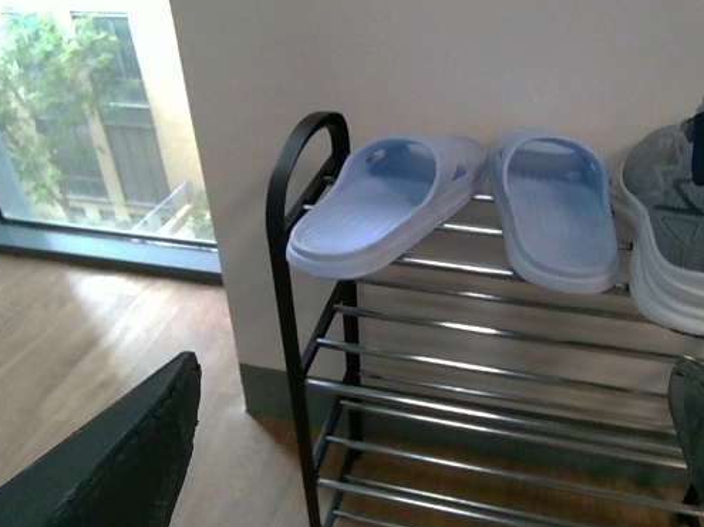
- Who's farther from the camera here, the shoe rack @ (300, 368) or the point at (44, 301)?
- the point at (44, 301)
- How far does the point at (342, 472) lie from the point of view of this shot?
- ~87.2cm
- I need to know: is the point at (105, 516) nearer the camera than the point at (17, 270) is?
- yes
